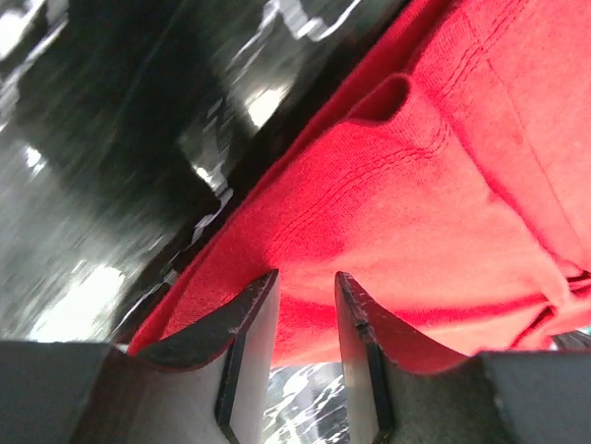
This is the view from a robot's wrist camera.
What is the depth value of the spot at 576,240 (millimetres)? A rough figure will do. The depth is 251 mm.
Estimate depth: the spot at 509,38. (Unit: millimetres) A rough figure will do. About 116 mm from the camera.
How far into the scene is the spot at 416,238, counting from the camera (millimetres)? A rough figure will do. Roughly 165 mm.
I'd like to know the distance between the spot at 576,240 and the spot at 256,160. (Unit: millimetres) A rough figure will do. Roughly 242 mm in a straight line.
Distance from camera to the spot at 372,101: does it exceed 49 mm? yes
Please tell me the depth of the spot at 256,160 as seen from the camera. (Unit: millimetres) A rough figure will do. Estimated at 111 mm.
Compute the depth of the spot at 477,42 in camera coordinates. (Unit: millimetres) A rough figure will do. It's 112 mm away.
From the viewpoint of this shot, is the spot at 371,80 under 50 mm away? no
